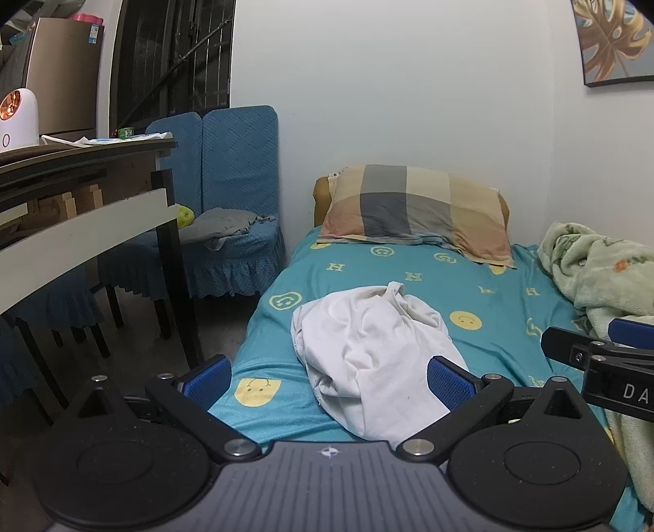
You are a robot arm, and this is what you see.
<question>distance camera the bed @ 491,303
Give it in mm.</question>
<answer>approximately 665 mm</answer>
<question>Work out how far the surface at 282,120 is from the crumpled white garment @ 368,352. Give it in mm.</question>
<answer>approximately 1225 mm</answer>
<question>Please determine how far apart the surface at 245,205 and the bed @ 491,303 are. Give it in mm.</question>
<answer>approximately 1085 mm</answer>
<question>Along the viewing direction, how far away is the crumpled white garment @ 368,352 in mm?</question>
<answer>approximately 352 mm</answer>
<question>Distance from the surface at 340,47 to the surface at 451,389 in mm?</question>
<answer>approximately 1433 mm</answer>
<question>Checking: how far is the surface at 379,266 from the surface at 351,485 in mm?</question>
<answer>approximately 800 mm</answer>
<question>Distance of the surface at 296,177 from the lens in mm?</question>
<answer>approximately 1325 mm</answer>
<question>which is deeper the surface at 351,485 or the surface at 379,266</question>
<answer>the surface at 379,266</answer>
